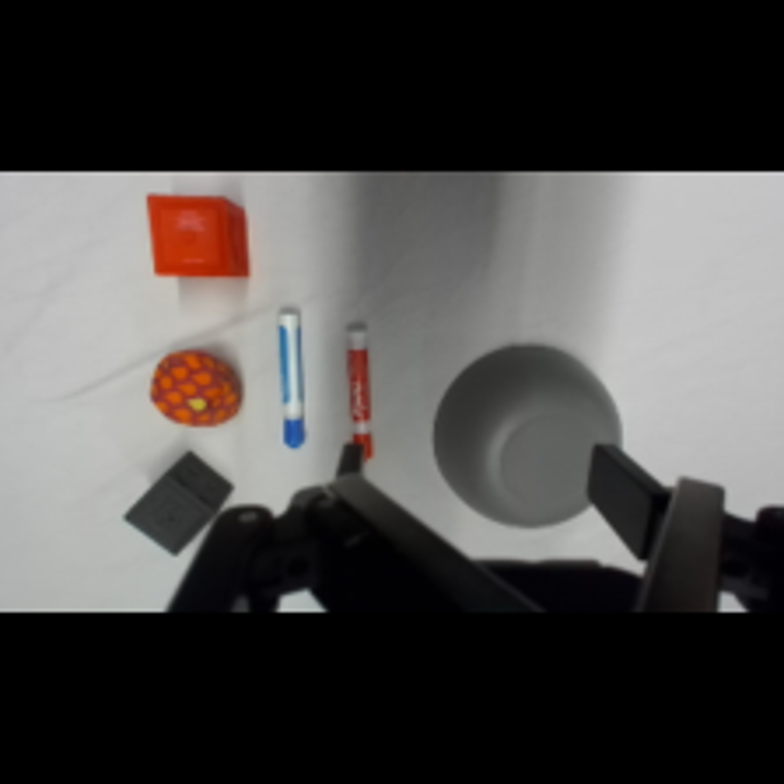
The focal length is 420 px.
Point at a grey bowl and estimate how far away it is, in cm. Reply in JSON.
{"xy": [516, 435], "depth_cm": 35.0}
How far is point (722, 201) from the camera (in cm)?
37.4
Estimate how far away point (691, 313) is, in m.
0.395
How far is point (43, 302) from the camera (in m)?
0.363
